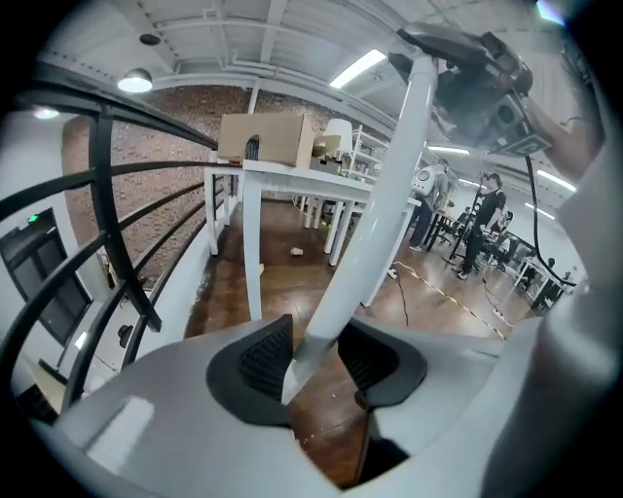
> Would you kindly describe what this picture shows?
A fisheye view from a gripper shows a large indoor workspace with a wooden floor, white tables, black railings, a brick wall and a few people in the background.
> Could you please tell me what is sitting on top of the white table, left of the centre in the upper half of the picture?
It is a brown cardboard box.
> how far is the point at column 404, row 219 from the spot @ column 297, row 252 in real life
approximately 3.2ft
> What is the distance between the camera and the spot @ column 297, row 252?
approximately 4.7ft
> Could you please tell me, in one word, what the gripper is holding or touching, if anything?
Pole
